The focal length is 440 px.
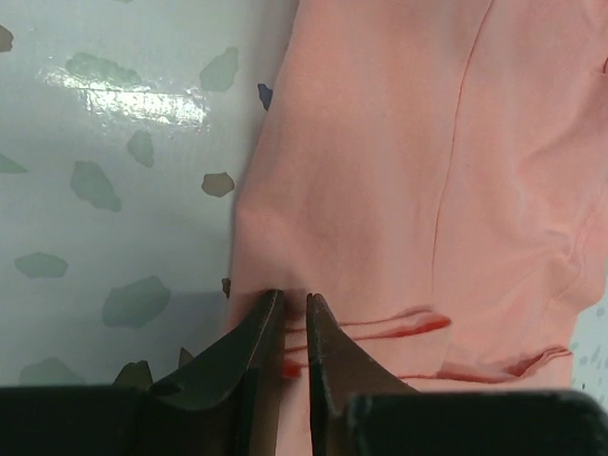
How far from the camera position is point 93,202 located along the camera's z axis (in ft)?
0.388

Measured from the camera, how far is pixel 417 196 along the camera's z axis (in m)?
0.174

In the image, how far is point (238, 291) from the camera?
0.467ft

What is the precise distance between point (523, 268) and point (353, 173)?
0.396 ft

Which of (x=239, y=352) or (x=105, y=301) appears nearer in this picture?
(x=239, y=352)

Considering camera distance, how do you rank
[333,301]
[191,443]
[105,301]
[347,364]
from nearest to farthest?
1. [191,443]
2. [347,364]
3. [105,301]
4. [333,301]

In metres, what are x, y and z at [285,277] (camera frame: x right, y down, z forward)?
(-0.006, 0.017, 0.147)

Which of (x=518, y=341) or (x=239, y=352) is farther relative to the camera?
(x=518, y=341)

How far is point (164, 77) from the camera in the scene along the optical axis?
0.399ft

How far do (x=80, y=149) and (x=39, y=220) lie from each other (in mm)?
21

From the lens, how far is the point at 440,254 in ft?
0.618

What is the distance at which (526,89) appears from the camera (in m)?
0.199

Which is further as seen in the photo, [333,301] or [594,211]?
[594,211]

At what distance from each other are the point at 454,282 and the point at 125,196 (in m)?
0.143

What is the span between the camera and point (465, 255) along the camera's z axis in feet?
0.642

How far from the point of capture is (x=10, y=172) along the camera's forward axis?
0.353 feet

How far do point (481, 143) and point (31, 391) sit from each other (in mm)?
189

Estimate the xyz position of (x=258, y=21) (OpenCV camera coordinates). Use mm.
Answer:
(-14, -63, 132)

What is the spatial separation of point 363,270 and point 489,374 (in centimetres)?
11.2

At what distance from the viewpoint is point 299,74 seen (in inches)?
5.43

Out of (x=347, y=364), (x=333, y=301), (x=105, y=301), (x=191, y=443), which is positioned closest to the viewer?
(x=191, y=443)

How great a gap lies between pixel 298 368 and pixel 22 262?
3.68 inches

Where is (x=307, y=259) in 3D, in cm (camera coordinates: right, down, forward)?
(0.1, 1.1, 15.0)
